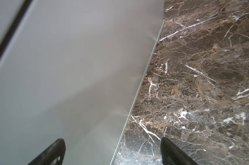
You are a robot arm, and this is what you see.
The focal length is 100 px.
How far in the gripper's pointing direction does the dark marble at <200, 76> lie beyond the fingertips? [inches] Around 8.1 inches to go.
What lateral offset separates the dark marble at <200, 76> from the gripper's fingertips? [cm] I'd say 26.1 centimetres right.
